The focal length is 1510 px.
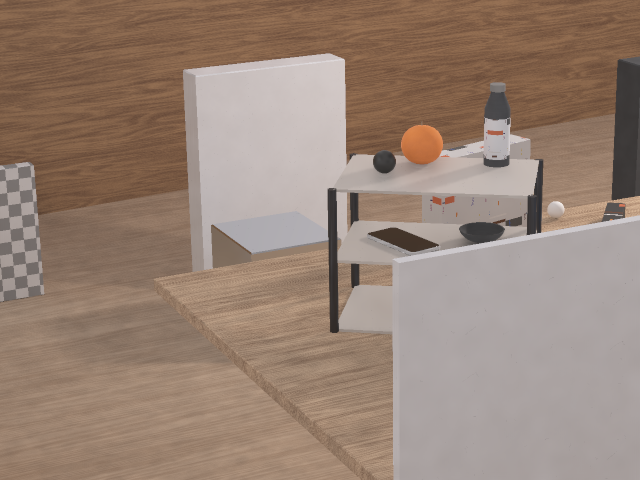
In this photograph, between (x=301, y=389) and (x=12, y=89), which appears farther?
(x=12, y=89)

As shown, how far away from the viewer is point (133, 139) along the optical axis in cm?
639.3

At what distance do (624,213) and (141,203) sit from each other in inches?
126.74

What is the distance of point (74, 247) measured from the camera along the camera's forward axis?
19.203 feet

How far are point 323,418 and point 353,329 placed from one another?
391mm

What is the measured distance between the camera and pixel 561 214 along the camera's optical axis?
3.548 m

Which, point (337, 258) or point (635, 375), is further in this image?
point (337, 258)

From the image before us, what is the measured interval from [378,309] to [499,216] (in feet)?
1.783

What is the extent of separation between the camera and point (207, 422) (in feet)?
14.202

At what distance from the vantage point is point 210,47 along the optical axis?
6.463 metres

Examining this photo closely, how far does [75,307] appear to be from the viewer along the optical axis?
5231mm

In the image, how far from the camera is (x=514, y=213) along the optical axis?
135.87 inches

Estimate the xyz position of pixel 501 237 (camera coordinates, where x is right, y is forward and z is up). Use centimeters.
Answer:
(35.7, 297.5, 0.5)

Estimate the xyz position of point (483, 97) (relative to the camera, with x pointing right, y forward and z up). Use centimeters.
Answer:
(78.6, 728.1, 68.5)

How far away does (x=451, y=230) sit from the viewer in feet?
9.918

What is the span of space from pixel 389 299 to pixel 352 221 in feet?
0.584

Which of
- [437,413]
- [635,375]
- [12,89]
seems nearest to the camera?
[437,413]
